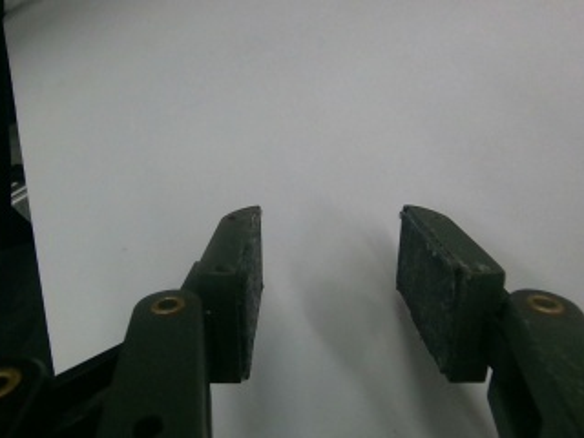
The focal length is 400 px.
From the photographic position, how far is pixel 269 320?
0.122 meters

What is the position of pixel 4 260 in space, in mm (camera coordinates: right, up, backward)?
(-177, -25, -246)

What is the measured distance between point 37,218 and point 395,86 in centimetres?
15.7

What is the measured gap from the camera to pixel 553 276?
0.344 feet

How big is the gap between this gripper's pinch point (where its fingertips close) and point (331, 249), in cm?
1.5

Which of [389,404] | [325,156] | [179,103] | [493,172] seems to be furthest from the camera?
[179,103]

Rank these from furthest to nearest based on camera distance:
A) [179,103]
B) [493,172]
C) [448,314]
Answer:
1. [179,103]
2. [493,172]
3. [448,314]

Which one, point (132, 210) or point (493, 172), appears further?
point (132, 210)

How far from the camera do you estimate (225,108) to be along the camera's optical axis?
169 mm

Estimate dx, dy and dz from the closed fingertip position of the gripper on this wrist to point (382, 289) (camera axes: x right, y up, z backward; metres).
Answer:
(0.016, -0.014, -0.005)

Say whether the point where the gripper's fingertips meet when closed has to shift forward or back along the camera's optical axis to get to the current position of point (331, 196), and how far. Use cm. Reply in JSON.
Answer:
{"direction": "forward", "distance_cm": 2.4}

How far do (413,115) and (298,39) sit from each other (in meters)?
0.068

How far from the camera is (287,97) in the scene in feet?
0.532

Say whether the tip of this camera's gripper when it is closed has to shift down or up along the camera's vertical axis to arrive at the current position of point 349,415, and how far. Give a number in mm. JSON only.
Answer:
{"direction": "down", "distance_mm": 46}

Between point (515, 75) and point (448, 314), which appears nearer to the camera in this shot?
point (448, 314)

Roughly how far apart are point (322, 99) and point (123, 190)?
8.9 cm

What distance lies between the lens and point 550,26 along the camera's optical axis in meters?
0.142

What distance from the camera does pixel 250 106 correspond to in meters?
0.165

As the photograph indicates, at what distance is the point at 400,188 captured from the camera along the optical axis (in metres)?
0.130

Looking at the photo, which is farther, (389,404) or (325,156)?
(325,156)

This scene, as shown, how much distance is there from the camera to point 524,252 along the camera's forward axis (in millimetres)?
110

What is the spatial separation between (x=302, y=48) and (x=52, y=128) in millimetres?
127

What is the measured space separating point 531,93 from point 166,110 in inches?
5.70

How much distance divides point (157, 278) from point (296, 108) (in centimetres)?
8.3

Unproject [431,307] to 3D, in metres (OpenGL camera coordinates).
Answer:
(0.028, -0.018, -0.078)

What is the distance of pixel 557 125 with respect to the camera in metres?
0.124

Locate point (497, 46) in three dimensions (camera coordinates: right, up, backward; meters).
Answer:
(0.076, 0.064, -0.145)
